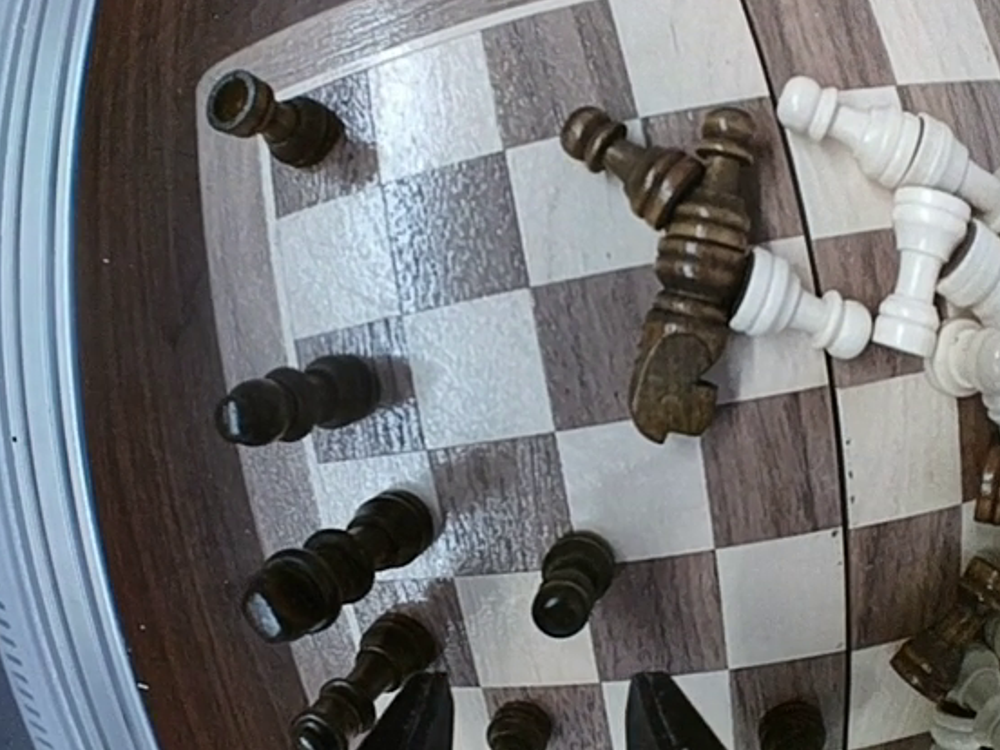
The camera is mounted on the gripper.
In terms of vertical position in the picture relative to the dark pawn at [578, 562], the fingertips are further down.
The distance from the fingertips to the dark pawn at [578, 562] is 34mm.
